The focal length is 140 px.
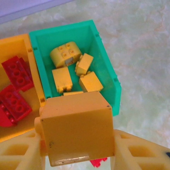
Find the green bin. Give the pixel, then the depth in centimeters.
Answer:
[106, 60], 24.2 centimeters

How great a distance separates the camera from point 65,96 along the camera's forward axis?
103mm

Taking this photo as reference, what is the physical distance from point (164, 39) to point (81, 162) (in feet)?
1.17

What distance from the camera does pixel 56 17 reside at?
1.134ft

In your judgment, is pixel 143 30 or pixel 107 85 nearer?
pixel 107 85

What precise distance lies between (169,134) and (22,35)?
348 millimetres

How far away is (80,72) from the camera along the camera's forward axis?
11.06 inches

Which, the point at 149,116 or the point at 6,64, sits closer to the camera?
the point at 6,64

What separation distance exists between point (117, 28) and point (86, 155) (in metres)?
0.35

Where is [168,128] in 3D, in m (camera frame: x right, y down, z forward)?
(0.177, 0.093, 0.304)

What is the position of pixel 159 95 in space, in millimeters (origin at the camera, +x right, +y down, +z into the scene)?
(168, 24, 323)

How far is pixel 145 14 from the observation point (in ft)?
1.26

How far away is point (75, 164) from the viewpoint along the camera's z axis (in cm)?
26.0

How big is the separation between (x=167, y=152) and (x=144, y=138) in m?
0.26

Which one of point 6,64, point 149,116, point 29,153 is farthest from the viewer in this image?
point 149,116

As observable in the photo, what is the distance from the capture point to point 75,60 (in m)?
0.30

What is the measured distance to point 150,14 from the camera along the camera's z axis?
15.22 inches

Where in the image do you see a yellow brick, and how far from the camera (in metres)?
[75, 126], 0.073 metres

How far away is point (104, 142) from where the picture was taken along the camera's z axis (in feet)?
0.25
